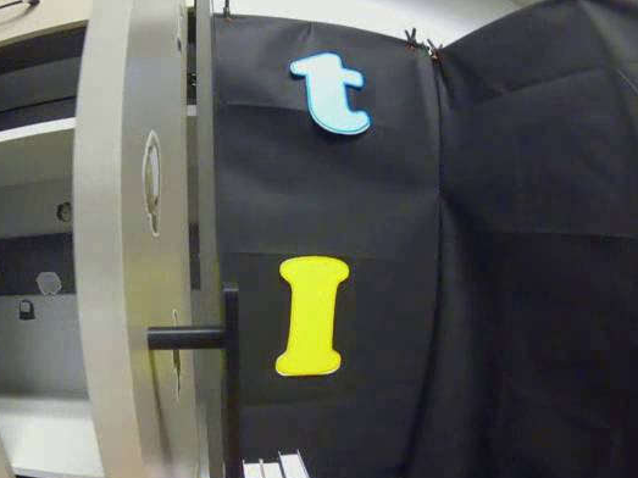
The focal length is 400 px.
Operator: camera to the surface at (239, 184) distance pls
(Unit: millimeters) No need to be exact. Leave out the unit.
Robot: 766
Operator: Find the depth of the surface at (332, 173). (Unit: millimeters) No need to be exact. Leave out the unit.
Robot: 816
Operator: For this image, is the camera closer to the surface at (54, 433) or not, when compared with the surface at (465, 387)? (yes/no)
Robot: yes
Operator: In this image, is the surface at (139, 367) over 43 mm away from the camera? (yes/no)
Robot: yes
